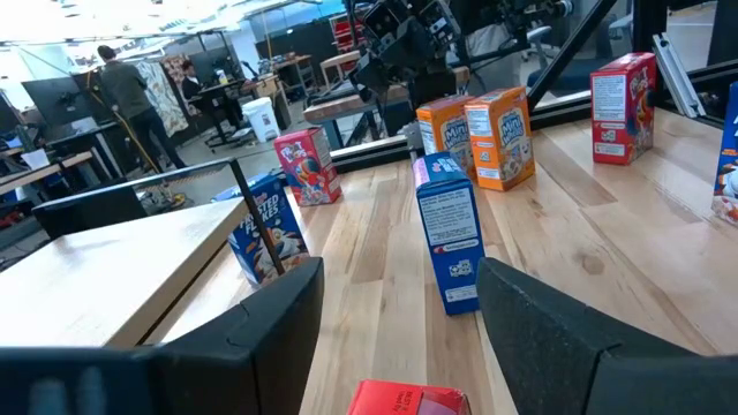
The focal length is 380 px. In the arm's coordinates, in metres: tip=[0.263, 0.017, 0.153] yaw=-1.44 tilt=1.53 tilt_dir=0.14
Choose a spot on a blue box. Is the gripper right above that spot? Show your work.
Blue box: at (444, 191)
Going straight down, the gripper lands at: (437, 378)
Offset right in the image ~ 0.031 m
Offset up in the image ~ 0.165 m
Image right, in the arm's axes = (cos(yaw), sin(yaw)) = (cos(-1.44), sin(-1.44)) = (0.130, -0.991)
Image up, in the arm's axes = (-sin(yaw), cos(yaw)) = (0.991, 0.130)
Move = offset right * image right + offset up * image up = 0.031 * (0.130, -0.991) + 0.165 * (0.991, 0.130) = (0.168, -0.009) m
Target = tip + move = (0.263, 0.017) + (0.168, -0.009) = (0.431, 0.008) m
Distance to move = sqrt(0.168**2 + (-0.009)**2) = 0.168 m
Lined up (within 0.02 m)? 0.168 >= 0.02, so no
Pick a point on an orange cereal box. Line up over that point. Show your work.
Orange cereal box: at (498, 119)
Going straight down, the gripper lands at: (437, 378)
Offset right in the image ~ 0.138 m
Offset up in the image ~ 0.385 m
Image right, in the arm's axes = (cos(yaw), sin(yaw)) = (cos(-1.44), sin(-1.44)) = (0.130, -0.991)
Image up, in the arm's axes = (-sin(yaw), cos(yaw)) = (0.991, 0.130)
Move = offset right * image right + offset up * image up = 0.138 * (0.130, -0.991) + 0.385 * (0.991, 0.130) = (0.399, -0.087) m
Target = tip + move = (0.263, 0.017) + (0.399, -0.087) = (0.662, -0.070) m
Distance to move = sqrt(0.399**2 + (-0.087)**2) = 0.408 m
Lined up to begin with (within 0.02 m)? 0.408 >= 0.02, so no
